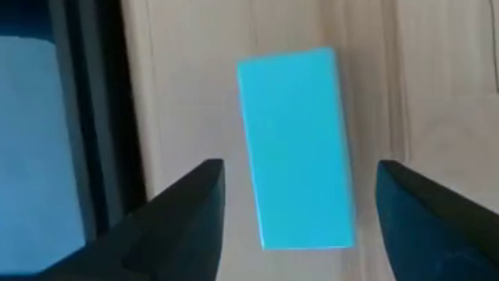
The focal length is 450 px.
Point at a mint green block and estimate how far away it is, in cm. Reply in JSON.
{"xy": [295, 169], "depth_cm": 12.4}
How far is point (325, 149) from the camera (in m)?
0.121
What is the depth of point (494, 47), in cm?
13.0
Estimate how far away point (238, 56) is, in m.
0.155
